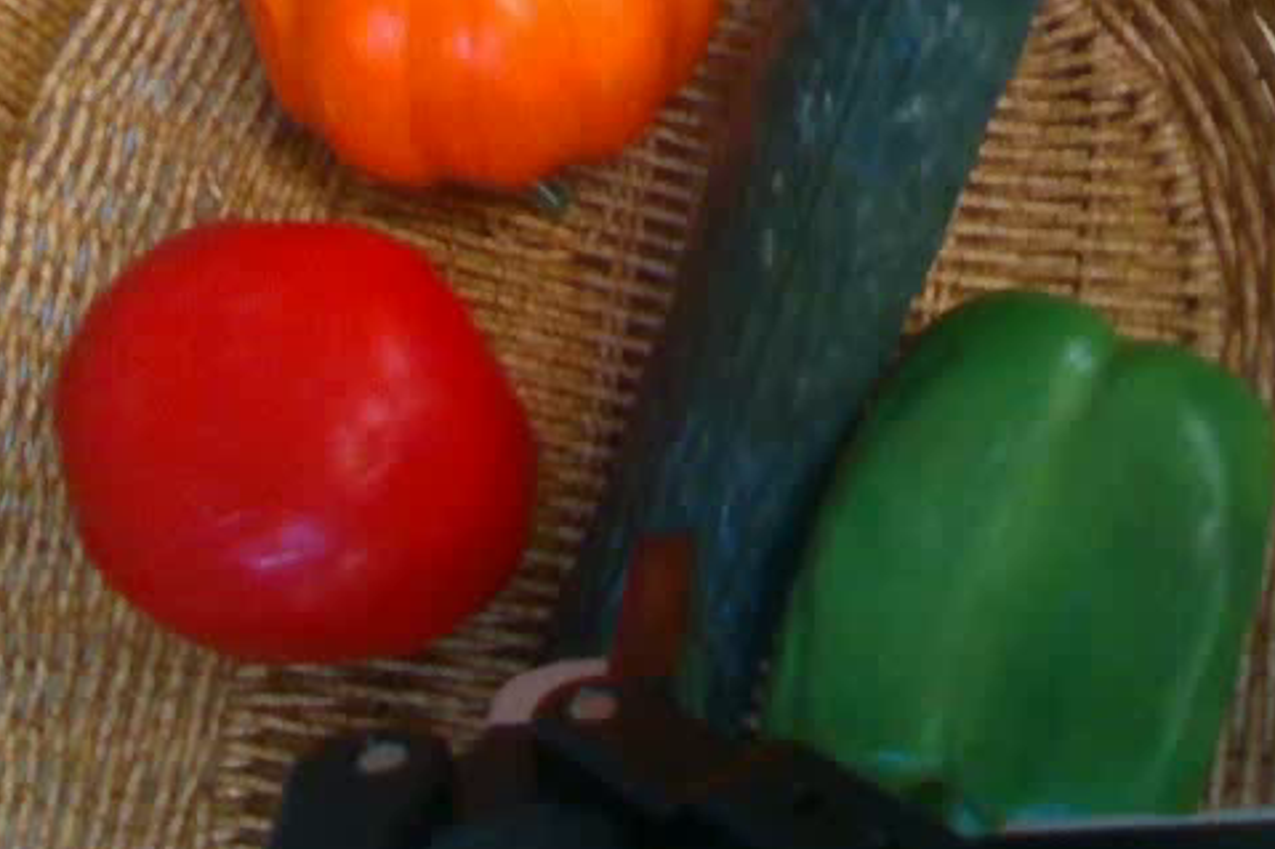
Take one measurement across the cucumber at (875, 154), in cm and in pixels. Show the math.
Actual span ≈ 3.3 cm
Edge pixels: (763, 107), (962, 191)
Apparent span = √((962 - 763)² + (191 - 107)²) = 216 px
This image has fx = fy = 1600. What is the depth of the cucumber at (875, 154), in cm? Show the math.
Distance from the camera = focal length × actual span / apparent span = 1600 × 3.3 / 216 = 24.4 cm
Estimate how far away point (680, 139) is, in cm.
30.7
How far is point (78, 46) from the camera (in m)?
0.29
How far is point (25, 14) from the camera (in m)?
0.28
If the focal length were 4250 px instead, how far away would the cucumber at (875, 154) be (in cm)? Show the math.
Distance from the camera = focal length × actual span / apparent span = 4250 × 3.3 / 216 = 64.9 cm
